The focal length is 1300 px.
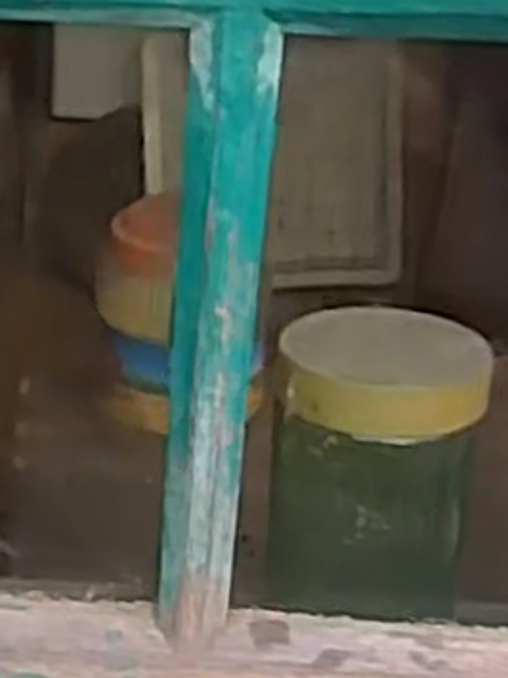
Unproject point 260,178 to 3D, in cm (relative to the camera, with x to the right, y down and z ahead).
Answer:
(0.2, -5.5, 46.0)

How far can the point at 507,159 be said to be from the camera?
1.91 meters

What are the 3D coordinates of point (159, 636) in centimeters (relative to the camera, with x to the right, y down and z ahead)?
(-4.1, 12.9, 55.3)

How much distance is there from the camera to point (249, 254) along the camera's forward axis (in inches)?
18.52

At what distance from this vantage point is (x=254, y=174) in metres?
0.46

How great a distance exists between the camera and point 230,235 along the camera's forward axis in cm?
46.4

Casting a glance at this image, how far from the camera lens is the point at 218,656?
0.55 m

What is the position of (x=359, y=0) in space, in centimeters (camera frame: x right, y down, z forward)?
(3.3, -10.6, 42.5)

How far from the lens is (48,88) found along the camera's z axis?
3.752 ft

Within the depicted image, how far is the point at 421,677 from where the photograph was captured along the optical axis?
558 mm

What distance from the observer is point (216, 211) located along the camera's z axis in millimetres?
459

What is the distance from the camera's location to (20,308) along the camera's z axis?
1190 millimetres
